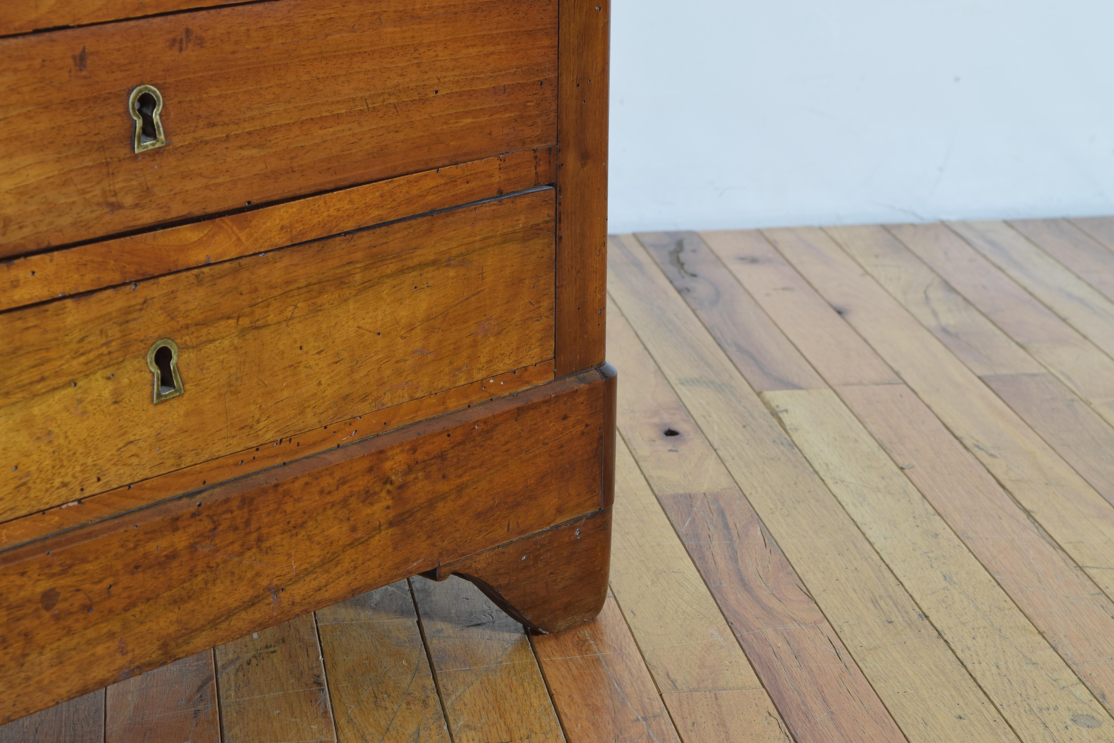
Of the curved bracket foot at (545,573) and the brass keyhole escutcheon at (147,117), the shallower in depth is the brass keyhole escutcheon.
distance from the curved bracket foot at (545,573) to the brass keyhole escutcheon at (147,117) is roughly 45.9 centimetres
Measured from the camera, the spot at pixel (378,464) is 113.3 centimetres away.
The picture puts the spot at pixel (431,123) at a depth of 107.8 centimetres.
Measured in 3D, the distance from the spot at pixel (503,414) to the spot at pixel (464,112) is 21.3 centimetres.
